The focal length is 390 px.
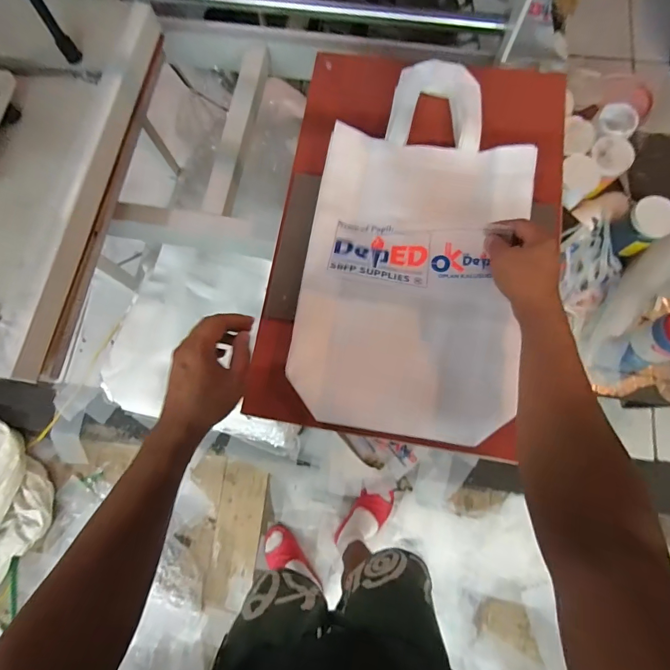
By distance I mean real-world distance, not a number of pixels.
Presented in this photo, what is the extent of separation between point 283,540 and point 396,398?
1032 millimetres

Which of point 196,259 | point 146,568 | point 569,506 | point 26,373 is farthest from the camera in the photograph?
point 196,259

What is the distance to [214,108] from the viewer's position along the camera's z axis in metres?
0.812

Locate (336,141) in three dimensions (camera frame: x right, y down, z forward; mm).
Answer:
(2, -288, 574)

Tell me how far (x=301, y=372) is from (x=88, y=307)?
123.9 centimetres

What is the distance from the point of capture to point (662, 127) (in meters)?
1.647

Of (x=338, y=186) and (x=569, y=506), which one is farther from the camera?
(x=338, y=186)

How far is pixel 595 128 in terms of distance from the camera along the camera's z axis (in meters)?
0.942

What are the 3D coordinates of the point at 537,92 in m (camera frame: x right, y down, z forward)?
(0.322, -0.386, 0.613)

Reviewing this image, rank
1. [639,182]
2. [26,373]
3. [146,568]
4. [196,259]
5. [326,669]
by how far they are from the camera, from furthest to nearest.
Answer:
[639,182]
[196,259]
[26,373]
[326,669]
[146,568]

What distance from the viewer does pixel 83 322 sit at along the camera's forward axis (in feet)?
4.632

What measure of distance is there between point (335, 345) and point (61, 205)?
436mm

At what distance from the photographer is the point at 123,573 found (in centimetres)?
33.3

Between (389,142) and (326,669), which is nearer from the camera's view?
(326,669)

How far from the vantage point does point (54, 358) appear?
0.553 meters

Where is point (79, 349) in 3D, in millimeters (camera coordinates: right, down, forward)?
(-951, 55, 1439)

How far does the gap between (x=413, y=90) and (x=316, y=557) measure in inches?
52.22

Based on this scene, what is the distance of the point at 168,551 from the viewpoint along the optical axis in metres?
1.302

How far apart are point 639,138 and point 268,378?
50.32 inches

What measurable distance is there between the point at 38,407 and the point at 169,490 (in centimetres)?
136.2

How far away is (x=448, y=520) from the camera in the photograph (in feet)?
4.233

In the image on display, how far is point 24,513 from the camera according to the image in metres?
1.305

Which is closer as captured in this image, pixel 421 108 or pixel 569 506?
pixel 569 506
